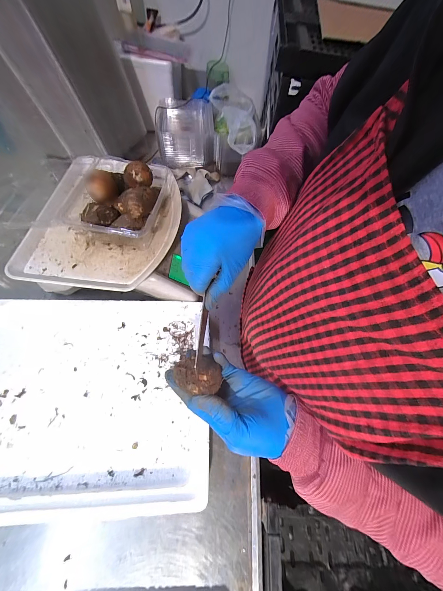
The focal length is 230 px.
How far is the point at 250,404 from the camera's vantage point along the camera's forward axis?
0.252 metres

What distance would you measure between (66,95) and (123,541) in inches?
30.92

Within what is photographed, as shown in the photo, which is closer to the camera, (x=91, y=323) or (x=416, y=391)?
(x=416, y=391)

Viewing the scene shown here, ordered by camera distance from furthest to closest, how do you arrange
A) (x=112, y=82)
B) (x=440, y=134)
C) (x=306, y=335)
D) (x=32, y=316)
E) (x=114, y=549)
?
(x=112, y=82), (x=32, y=316), (x=114, y=549), (x=306, y=335), (x=440, y=134)

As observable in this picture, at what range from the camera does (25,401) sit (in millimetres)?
376

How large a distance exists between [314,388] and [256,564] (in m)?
0.323

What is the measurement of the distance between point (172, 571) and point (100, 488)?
0.142 metres

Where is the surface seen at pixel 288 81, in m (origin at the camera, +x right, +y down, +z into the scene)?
(0.140, -0.446, 0.475)

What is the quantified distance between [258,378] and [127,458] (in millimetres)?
245

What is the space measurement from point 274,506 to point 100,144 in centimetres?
79.3

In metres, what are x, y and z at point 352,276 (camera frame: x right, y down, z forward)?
(0.090, -0.013, 0.158)

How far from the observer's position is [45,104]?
0.523 metres

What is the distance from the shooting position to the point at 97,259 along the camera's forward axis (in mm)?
387

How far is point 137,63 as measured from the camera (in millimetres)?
635

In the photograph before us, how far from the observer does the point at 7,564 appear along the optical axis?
0.311 metres

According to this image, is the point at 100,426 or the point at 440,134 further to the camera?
the point at 100,426

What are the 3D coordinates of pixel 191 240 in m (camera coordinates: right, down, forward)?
(-0.032, -0.059, 0.248)

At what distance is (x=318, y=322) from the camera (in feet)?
0.612

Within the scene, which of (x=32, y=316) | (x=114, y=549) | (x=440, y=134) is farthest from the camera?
(x=32, y=316)

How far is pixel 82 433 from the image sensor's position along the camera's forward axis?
1.193 feet

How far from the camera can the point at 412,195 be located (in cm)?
14.4

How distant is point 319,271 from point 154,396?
0.338m

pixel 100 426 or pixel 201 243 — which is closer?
pixel 201 243
